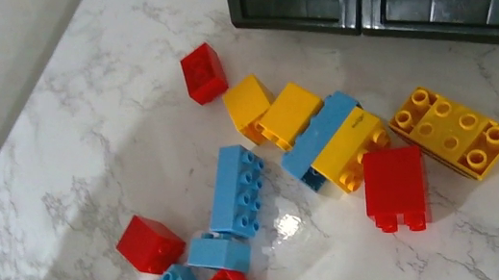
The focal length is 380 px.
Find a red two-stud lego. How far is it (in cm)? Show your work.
Position in the image: (395, 188)
Edges: (366, 192), (425, 187)
Span in pixels = sqrt((425 - 366)^2 + (192 - 187)^2) = 59 px
Real span: about 3.2 cm
Distance from the camera = focal length * real span / span in pixels = 380 * 3.2 / 59 = 20.6 cm
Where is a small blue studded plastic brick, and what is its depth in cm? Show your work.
Position in the image: (222, 252)
Edges: (189, 247), (249, 255)
Span in pixels = sqrt((249 - 189)^2 + (255 - 247)^2) = 61 px
Real span: about 4.3 cm
Distance from the camera = focal length * real span / span in pixels = 380 * 4.3 / 61 = 26.8 cm
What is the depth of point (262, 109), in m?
0.279
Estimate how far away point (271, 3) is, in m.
0.298
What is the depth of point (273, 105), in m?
0.275
